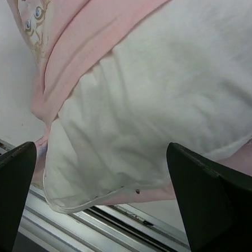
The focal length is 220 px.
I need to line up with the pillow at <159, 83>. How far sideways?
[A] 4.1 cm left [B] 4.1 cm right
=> B
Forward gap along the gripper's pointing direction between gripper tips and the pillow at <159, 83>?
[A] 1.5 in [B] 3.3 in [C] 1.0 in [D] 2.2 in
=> C
